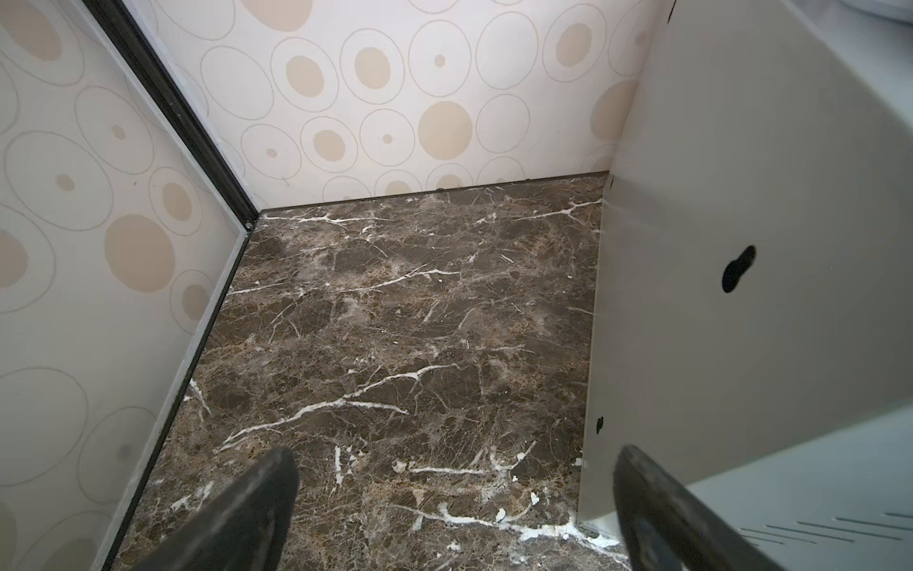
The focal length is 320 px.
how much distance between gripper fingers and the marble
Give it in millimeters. ~366mm
